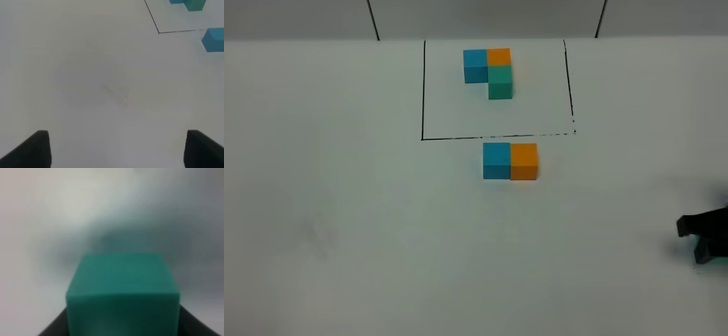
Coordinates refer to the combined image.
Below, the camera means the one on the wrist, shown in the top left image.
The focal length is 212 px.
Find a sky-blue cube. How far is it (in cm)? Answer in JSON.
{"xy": [213, 39], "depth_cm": 48.7}
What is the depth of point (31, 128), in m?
0.36
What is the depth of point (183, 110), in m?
0.41
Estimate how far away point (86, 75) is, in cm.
43.2
